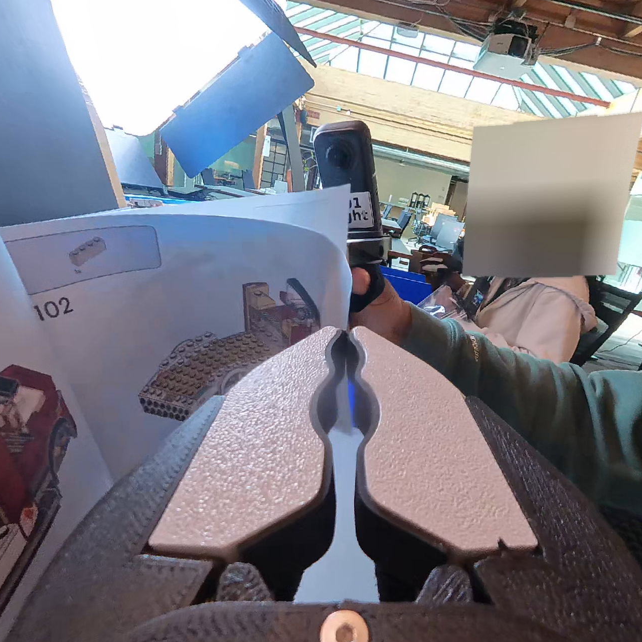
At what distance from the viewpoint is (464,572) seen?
2.22 inches

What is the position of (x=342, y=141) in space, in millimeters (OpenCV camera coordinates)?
(19, -135, 325)

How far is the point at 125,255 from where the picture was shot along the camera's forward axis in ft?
0.532

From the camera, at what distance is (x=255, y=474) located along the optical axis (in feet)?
0.243

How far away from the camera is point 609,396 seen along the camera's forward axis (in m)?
0.384

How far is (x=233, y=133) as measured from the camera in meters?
0.597

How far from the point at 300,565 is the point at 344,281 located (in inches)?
4.65

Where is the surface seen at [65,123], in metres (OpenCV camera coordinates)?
(-0.128, -0.098, 0.227)

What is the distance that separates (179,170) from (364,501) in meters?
0.696

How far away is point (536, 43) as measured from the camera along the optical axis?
4.142m

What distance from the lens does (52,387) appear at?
142 mm

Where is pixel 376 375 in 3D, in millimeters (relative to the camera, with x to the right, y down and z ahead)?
(15, 15, 102)

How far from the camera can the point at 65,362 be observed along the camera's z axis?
5.98 inches

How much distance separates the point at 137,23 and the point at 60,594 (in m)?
0.524

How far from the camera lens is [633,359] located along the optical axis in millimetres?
4130
